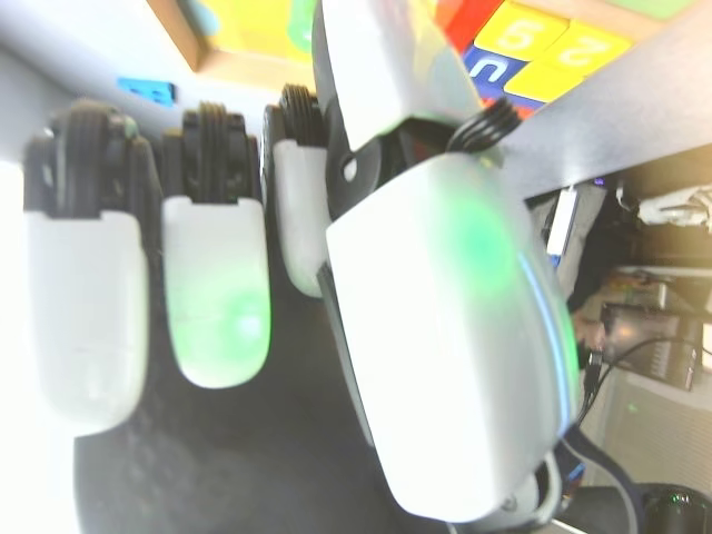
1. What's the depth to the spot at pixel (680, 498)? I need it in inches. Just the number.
16.5
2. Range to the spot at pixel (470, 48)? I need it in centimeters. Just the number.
17.4
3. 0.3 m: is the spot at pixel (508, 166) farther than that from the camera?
yep
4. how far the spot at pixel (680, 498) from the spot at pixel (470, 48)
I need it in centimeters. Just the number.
58.4
